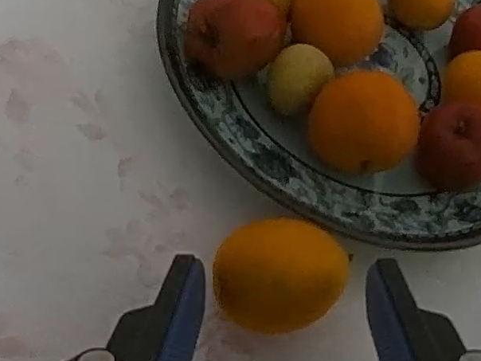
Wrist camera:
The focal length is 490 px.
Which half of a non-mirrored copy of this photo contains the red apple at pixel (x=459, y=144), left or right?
right

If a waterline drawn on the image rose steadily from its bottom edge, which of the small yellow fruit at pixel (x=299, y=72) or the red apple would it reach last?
the small yellow fruit

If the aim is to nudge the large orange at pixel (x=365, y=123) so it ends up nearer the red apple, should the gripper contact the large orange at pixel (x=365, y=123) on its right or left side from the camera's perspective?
left

